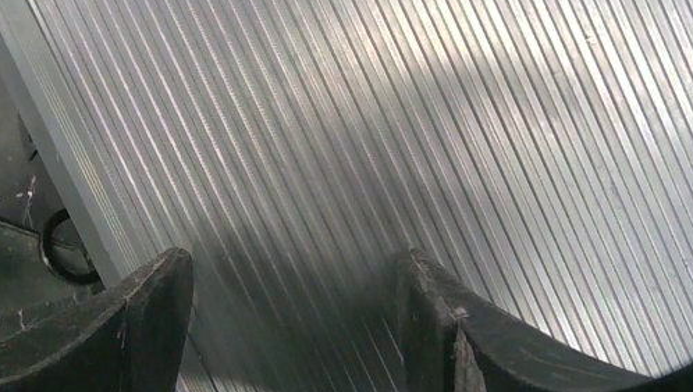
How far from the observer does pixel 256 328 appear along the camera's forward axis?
0.516 ft

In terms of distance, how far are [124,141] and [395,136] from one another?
0.07 m

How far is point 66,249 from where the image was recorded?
0.21m

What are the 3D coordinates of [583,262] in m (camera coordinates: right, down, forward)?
(0.057, 0.016, 0.149)

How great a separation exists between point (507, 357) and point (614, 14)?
0.10 metres

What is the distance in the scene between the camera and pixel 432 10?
145mm

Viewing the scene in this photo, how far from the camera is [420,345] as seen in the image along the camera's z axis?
0.11 meters

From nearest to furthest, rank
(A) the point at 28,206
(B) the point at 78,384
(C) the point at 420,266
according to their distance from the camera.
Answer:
(B) the point at 78,384 → (C) the point at 420,266 → (A) the point at 28,206

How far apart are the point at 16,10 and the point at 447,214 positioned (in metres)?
0.12

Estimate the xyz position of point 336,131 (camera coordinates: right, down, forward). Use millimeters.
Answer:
(-3, -16, 149)

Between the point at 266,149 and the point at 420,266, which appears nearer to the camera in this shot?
the point at 420,266

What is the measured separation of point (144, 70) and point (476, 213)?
3.59 inches

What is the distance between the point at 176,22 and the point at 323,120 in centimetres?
4.5

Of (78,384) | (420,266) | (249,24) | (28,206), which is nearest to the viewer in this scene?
(78,384)

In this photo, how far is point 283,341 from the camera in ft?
0.52

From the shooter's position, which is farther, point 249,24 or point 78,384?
point 249,24

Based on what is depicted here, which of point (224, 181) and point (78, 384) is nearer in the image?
point (78, 384)

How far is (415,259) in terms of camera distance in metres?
0.14

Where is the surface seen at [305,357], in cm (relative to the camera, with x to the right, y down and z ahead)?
(-1.1, 4.2, 15.7)

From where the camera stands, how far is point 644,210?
14.9 cm

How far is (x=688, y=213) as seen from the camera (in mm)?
150

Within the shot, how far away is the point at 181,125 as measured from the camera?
15.3cm

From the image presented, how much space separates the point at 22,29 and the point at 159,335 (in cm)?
9.2
